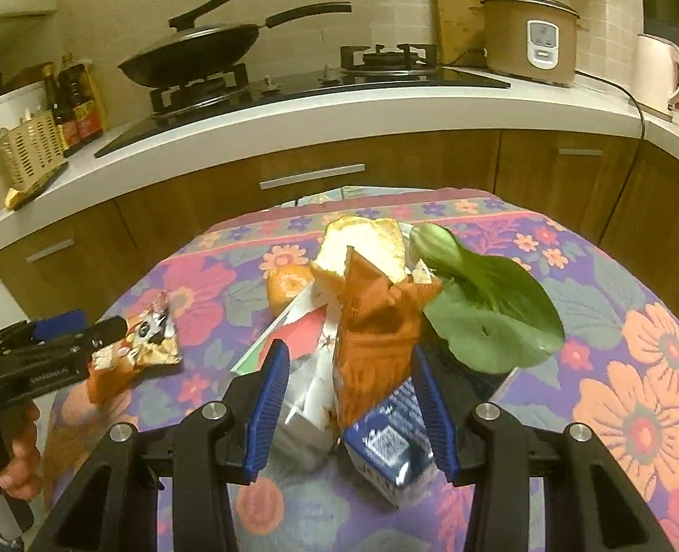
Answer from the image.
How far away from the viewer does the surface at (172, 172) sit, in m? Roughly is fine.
0.38 metres.
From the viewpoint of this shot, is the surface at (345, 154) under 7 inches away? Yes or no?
No.
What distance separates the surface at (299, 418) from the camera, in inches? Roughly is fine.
5 inches.
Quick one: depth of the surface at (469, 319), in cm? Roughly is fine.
14 centimetres.
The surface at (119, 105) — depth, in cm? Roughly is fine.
72 centimetres.
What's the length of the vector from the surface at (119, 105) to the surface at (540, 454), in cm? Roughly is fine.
113 centimetres.
